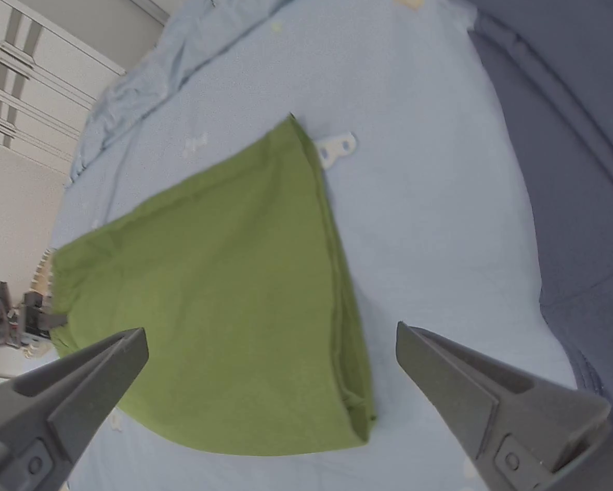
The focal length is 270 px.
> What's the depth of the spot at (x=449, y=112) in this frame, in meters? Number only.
0.174
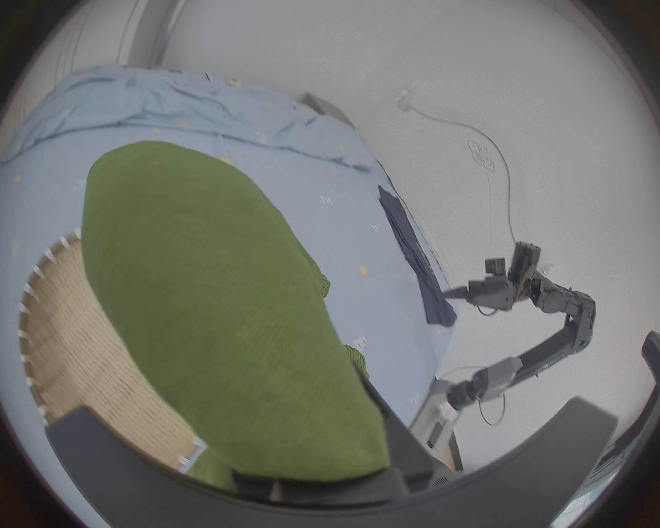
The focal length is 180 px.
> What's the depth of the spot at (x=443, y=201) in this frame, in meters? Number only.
0.914
